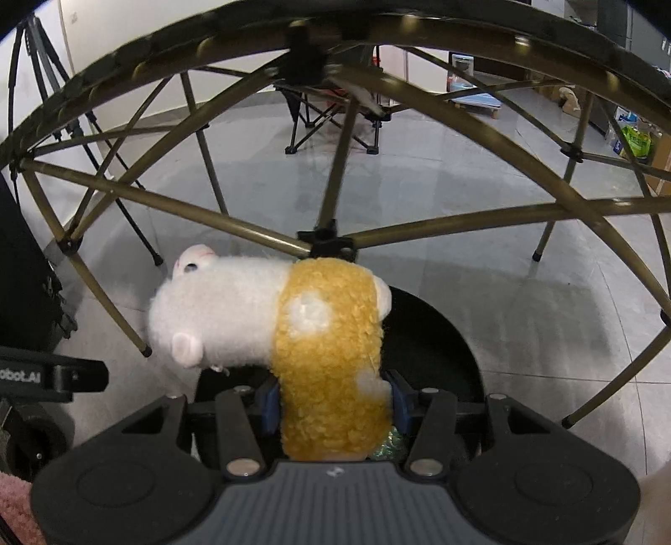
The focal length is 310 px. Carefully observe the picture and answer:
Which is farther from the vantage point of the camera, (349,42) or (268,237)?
(268,237)

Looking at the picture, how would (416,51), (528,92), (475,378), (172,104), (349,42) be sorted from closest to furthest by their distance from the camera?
(349,42)
(475,378)
(416,51)
(172,104)
(528,92)

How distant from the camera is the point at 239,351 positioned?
0.407 feet

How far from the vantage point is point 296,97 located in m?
0.957

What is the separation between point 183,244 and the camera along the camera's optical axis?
0.781 m

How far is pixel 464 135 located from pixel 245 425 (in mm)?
171

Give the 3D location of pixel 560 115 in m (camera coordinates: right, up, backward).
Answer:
(1.905, 1.612, -1.779)

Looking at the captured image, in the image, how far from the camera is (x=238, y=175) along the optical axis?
1003 mm

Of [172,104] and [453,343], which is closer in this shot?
[453,343]

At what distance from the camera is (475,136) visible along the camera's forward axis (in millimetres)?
141

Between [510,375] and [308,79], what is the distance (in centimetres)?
54.4

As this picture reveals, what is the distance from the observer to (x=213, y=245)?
2.504 feet

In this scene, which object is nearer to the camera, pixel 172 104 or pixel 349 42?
pixel 349 42

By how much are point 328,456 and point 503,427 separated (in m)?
0.069

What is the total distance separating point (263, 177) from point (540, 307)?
0.910m

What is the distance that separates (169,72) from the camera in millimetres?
138

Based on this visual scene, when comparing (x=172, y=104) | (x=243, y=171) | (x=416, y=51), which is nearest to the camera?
(x=416, y=51)

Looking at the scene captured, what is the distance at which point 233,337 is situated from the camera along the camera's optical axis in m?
0.121

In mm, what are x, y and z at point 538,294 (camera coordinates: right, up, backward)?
(455, 20, -599)

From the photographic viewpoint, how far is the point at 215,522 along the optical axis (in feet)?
0.127

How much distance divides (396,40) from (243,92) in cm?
10.2

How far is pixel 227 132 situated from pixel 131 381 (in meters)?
1.338

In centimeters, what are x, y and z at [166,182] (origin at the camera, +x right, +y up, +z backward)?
(-69.2, 48.8, -106.0)
